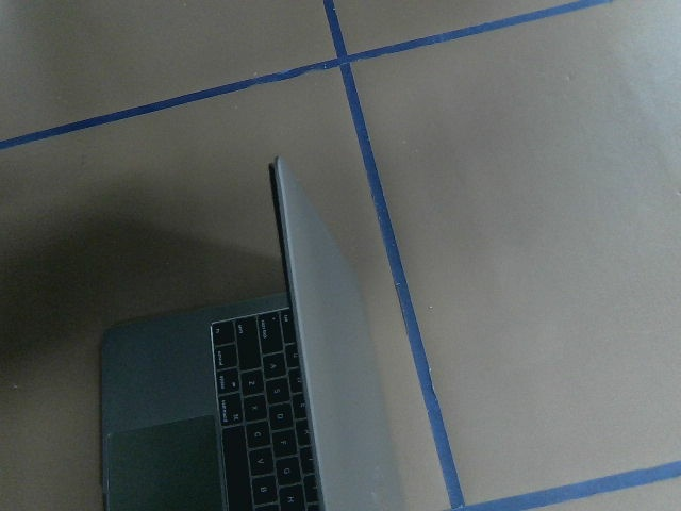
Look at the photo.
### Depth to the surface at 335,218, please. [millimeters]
Approx. 426 millimeters

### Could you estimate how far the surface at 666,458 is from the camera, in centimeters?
Approx. 34.2 centimeters

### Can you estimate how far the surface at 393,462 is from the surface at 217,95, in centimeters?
Approx. 36.5 centimeters

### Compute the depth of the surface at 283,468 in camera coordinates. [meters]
Approx. 0.360 meters

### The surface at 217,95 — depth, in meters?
Approx. 0.481 meters

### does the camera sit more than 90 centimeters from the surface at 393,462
No

